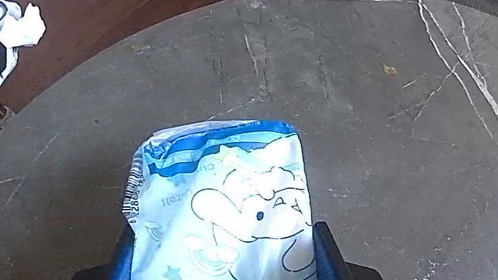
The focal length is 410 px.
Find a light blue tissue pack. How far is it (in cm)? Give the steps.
Pixel: (216, 206)
Endpoints: (132, 258), (311, 238)
Apparent size = sqrt((311 - 132)^2 + (258 - 238)^2) = 180 px
True size: about 5.0 cm
Distance = focal length * true size / apparent size = 410 * 5.0 / 180 = 11.4 cm
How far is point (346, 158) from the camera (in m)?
0.18
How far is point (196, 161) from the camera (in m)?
0.12
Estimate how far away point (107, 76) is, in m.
0.21
